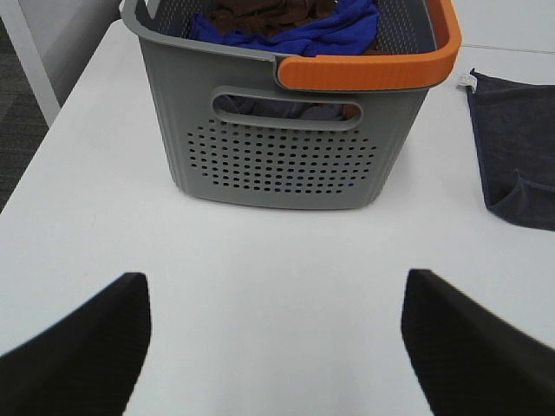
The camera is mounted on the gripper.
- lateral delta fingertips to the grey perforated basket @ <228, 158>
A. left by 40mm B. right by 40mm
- A
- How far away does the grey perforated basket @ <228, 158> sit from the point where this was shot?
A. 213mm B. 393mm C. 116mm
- B
